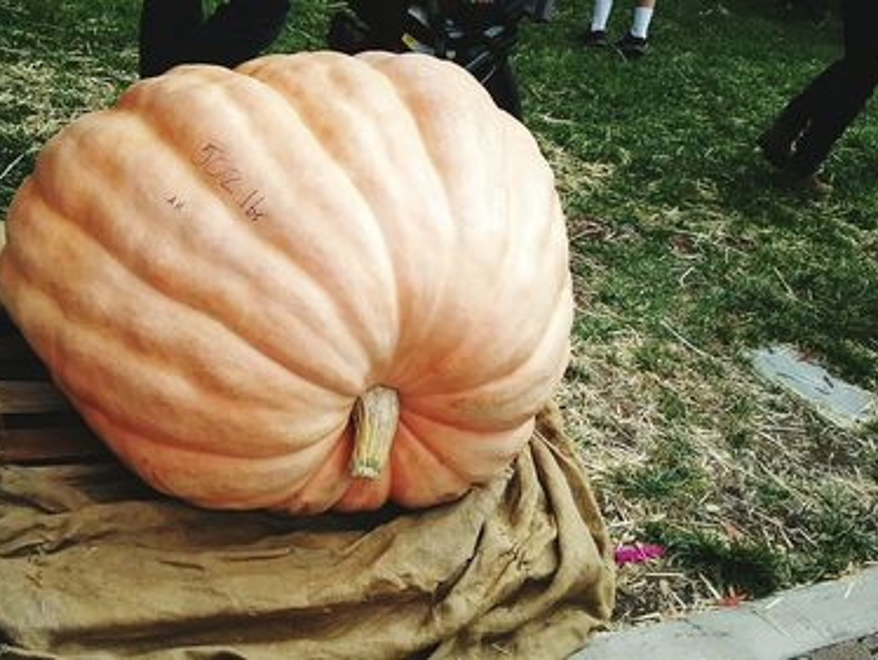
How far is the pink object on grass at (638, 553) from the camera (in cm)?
279.5
